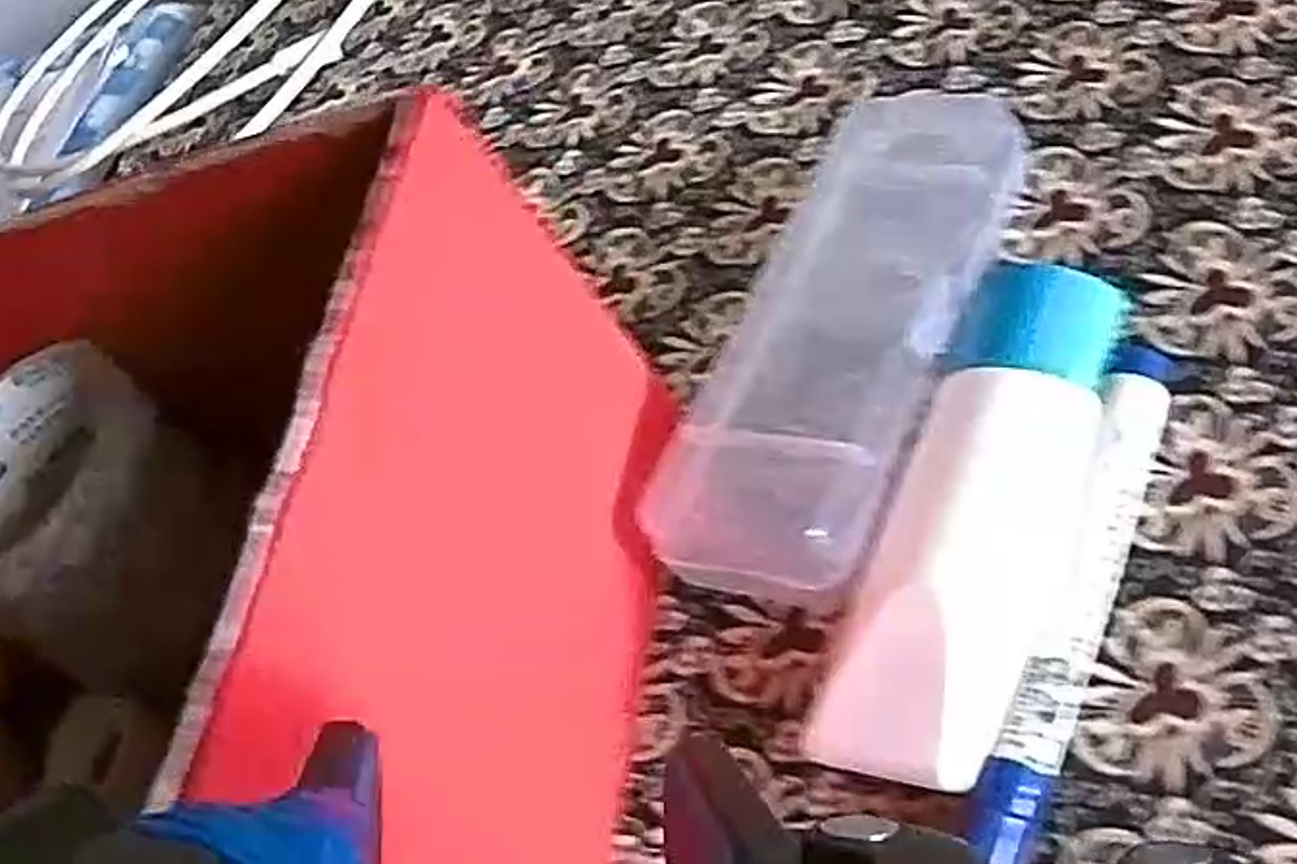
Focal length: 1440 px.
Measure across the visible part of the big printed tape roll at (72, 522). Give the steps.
Actual size ≈ 7.5 cm
Edge pixels: (16, 641), (155, 408)
Size in pixels = √((155 - 16)² + (641 - 408)²) = 271 px
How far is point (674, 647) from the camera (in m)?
0.333
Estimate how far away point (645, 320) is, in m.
0.401
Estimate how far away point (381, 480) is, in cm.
25.5
